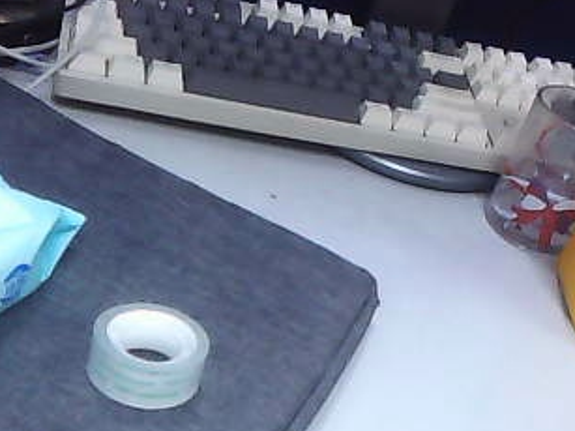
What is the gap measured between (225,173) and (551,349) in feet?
0.748

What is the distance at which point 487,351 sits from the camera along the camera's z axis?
1.518ft

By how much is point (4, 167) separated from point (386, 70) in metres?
0.297

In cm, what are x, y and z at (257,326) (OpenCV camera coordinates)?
(-1.4, 5.2, 39.2)

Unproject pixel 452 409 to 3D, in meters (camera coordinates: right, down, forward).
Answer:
(0.083, 0.097, 0.416)

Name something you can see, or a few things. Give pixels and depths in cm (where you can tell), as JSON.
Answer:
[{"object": "glass", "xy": [547, 178]}, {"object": "tape roll", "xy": [147, 355], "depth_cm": 34.7}]

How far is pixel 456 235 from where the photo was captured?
559 millimetres

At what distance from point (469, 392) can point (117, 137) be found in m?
0.273

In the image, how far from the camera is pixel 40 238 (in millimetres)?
357

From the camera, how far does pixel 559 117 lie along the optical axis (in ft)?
1.785

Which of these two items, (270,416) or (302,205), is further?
(302,205)

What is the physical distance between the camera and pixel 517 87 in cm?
66.4

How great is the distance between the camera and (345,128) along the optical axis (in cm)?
58.2

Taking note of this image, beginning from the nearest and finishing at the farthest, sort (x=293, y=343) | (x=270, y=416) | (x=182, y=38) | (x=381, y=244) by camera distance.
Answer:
(x=270, y=416), (x=293, y=343), (x=381, y=244), (x=182, y=38)

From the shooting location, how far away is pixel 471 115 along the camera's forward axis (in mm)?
628

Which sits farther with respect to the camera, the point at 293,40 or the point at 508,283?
the point at 293,40

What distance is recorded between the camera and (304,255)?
45.2cm

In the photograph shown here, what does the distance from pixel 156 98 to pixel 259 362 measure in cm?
24.2
